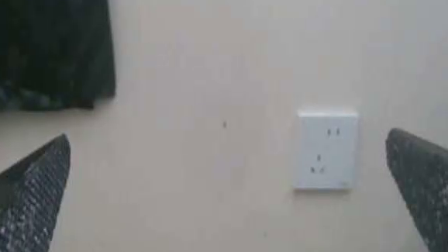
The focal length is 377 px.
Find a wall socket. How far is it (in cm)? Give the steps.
Location: (326, 149)
Edges: (293, 148), (358, 150)
Apparent size = √((358 - 293)² + (150 - 148)²) = 65 px
Real size ≈ 10.2 cm
Distance from the camera = focal length · real size / apparent size = 377 · 10.2 / 65 = 59.2 cm
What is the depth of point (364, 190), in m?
0.60
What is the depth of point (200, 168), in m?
0.58
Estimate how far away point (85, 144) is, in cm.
55.8
